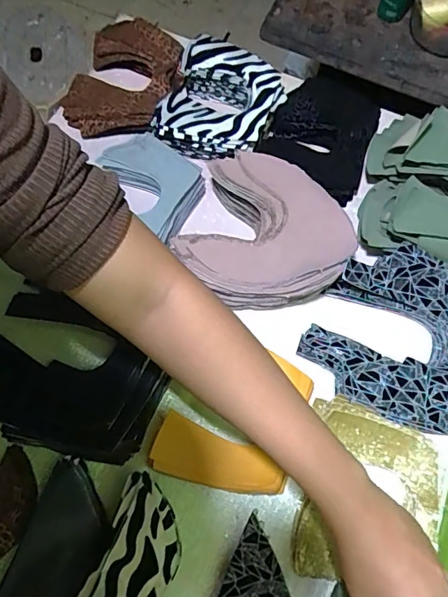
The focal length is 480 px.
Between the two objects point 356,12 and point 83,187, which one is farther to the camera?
point 356,12

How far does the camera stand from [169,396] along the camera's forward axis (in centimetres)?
50.0

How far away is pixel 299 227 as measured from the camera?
53.4cm

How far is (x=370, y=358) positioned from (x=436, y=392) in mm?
71

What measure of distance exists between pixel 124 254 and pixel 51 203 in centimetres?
5.6

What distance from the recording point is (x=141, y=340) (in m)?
0.337

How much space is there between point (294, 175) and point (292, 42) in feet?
1.021

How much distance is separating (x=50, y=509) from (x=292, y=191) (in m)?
0.409

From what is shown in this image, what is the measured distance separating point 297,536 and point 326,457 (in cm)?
15.9

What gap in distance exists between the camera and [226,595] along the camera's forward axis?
16.40 inches

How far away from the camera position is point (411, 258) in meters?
0.534

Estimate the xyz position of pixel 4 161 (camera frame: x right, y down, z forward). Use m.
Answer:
(-0.113, -0.071, 0.246)

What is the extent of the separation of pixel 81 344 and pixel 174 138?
0.907 ft

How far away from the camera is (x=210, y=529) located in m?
0.459

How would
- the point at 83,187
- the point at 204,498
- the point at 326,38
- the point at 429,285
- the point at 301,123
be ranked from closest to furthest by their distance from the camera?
the point at 83,187, the point at 204,498, the point at 429,285, the point at 301,123, the point at 326,38

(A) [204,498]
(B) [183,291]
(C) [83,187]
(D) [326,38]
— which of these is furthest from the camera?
(D) [326,38]

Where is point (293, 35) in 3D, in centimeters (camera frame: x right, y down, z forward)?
(10.8, -41.0, 74.1)

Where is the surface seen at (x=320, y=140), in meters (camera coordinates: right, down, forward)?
(0.128, -0.210, 0.632)

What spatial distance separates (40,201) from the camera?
0.257 m

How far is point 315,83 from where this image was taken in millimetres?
639

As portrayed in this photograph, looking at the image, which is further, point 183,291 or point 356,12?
point 356,12

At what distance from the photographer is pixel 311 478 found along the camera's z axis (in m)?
0.333
